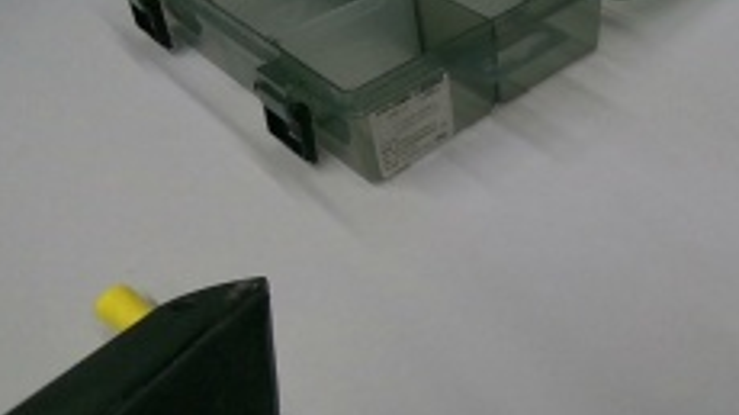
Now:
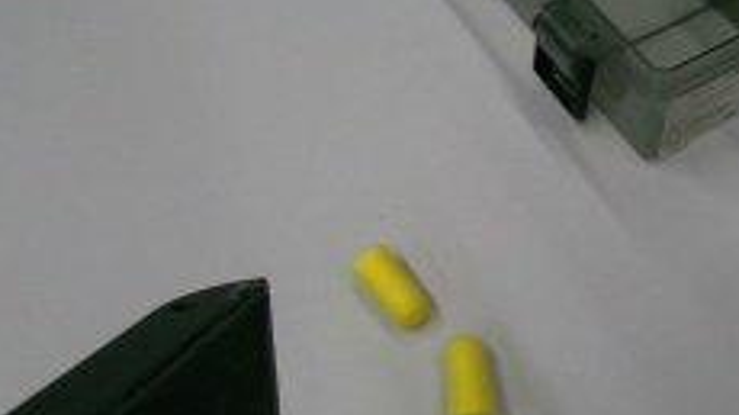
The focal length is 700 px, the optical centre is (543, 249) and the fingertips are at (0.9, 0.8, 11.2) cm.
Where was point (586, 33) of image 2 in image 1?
[294, 82]
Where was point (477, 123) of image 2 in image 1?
[222, 183]
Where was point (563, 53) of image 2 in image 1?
[280, 103]
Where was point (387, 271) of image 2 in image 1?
[130, 307]
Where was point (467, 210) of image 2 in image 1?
[212, 249]
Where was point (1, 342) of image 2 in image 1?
out of view
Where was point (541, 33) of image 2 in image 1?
[263, 95]
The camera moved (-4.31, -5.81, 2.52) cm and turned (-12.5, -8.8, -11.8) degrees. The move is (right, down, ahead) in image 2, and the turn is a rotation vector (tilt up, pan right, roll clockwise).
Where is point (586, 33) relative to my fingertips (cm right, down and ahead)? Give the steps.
Same point in image 1: (294, 82)
Lens distortion: small
Corrected for the turn = (294, 82) rotated by (12.5, 8.8, 11.8) degrees = (450, -120)
Shift in y = -120 − 33 = -153 px
Pixels from centre = -120 − 249 = -369 px
Depth = (focal length × move down − pixels from centre × move ahead) ÷ shift = (700 × (-5.81) − (-369) × 2.52) ÷ (-153) = (-4067 − (-929.88)) ÷ (-153) = -3137.12 ÷ (-153) = 20.5 cm
Right of the camera = (x − centre x) × depth ÷ focal length = (586 − 543) × 20.5 ÷ 700 = 1.3 cm
Down from the camera = (y − centre y) × depth ÷ focal length = (33 − 249) × 20.5 ÷ 700 = -6.3 cm
Offset = (right, down, depth) − fingertips = (1.3, -6.3, 20.5) − (0.9, 0.8, 11.2) = (0.4, -7.1, 9.3) cm
Would closing now pinch that exact spot? no
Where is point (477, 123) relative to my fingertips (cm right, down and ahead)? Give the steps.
Same point in image 1: (222, 183)
Lens distortion: small
Corrected for the turn = (222, 183) rotated by (12.5, 8.8, 11.8) degrees = (366, -23)
Shift in y = -23 − 123 = -146 px
Pixels from centre = -23 − 249 = -272 px
Depth = (focal length × move down − pixels from centre × move ahead) ÷ shift = (700 × (-5.81) − (-272) × 2.52) ÷ (-146) = (-4067 − (-685.44)) ÷ (-146) = -3381.56 ÷ (-146) = 23.2 cm
Right of the camera = (x − centre x) × depth ÷ focal length = (477 − 543) × 23.2 ÷ 700 = -2.2 cm
Down from the camera = (y − centre y) × depth ÷ focal length = (123 − 249) × 23.2 ÷ 700 = -4.2 cm
Offset = (right, down, depth) − fingertips = (-2.2, -4.2, 23.2) − (0.9, 0.8, 11.2) = (-3.1, -5.0, 12.0) cm
Would closing now pinch that exact spot? no
